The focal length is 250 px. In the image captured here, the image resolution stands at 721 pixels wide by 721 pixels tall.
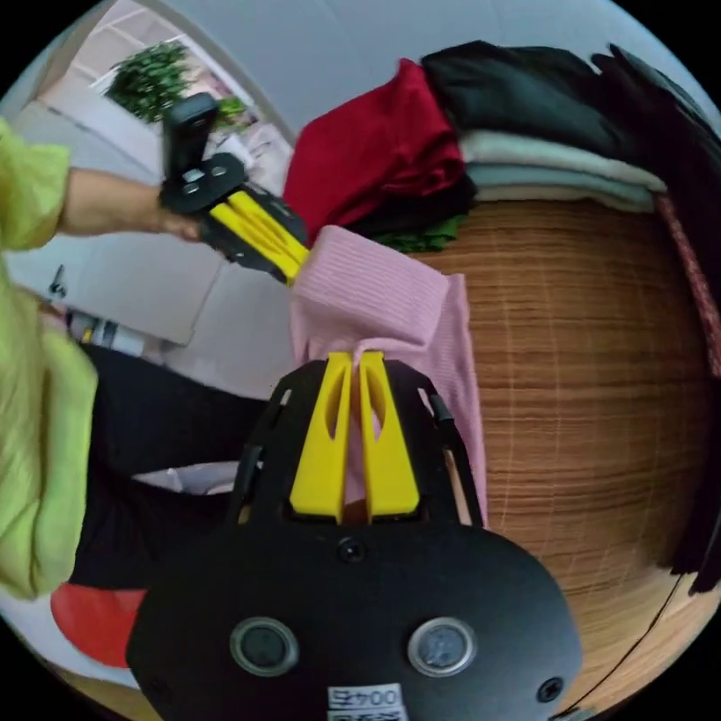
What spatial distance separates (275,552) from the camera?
0.043 metres

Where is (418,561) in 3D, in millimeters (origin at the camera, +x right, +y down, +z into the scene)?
(13, 43, 42)

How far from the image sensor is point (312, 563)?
1.63 inches

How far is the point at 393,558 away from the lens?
43 millimetres

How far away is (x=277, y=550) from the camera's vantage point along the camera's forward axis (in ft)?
0.142

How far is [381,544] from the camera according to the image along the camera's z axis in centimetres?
4.5

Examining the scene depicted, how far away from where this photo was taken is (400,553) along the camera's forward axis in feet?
0.143

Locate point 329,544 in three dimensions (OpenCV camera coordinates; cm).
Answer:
(-0.7, 4.1, 4.5)

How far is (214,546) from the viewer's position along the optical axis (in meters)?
0.042

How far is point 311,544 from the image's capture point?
0.148 ft

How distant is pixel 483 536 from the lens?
45mm
